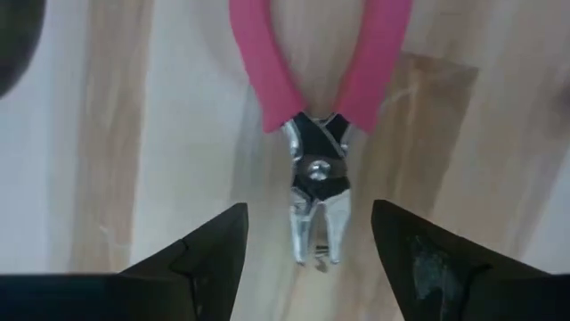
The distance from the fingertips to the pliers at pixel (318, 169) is 17 mm.
